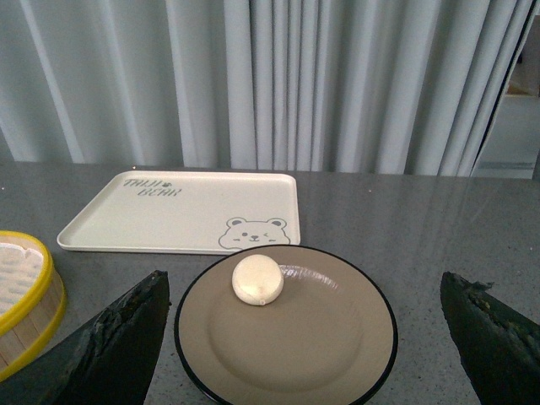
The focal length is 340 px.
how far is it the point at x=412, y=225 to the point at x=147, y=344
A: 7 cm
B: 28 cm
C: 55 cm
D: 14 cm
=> C
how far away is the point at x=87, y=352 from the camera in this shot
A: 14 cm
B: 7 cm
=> B
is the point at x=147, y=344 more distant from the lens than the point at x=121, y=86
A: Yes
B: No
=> B
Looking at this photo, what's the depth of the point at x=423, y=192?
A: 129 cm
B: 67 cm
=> B
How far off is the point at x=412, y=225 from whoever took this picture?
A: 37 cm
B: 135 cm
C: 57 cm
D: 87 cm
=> C
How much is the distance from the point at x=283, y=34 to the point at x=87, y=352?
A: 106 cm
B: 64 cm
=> B
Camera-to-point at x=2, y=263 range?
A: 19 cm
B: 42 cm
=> B
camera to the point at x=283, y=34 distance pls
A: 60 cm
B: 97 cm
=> A
